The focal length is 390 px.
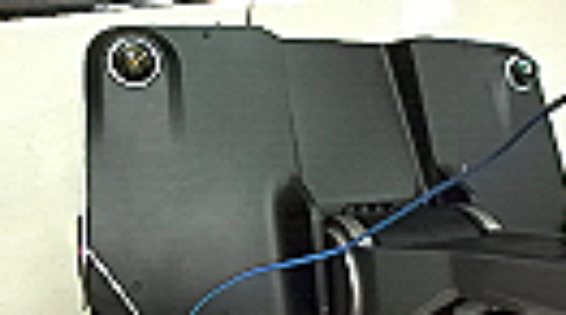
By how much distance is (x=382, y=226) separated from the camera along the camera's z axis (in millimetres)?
341

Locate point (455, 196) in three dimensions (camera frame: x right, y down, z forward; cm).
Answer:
(22.7, 5.1, 51.5)

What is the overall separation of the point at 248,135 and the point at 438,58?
0.31 meters

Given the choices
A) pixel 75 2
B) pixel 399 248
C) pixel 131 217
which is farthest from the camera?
pixel 75 2

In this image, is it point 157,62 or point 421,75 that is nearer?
point 157,62

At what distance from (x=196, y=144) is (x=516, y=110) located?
47.4 centimetres

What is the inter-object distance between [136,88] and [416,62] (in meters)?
0.37

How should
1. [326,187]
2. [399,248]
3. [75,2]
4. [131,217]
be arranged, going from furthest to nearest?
[75,2], [326,187], [131,217], [399,248]

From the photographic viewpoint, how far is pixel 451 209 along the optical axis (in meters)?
0.43

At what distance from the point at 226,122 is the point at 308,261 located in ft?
0.60

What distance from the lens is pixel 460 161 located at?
537mm

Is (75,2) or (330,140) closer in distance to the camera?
(330,140)

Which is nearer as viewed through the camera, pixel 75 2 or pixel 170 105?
pixel 170 105

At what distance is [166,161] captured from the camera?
42.1cm

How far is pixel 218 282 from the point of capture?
399mm

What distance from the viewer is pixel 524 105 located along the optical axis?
0.59m

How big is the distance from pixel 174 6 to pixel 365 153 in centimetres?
48.6

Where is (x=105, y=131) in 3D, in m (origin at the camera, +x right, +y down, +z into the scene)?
(-0.185, -0.027, 0.409)

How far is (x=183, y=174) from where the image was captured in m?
0.42

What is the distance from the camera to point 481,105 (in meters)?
0.57

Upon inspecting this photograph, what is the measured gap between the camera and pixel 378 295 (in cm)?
33.7

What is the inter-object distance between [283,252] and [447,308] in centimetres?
16.6

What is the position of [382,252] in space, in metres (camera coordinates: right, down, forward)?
(0.085, 0.082, 0.335)
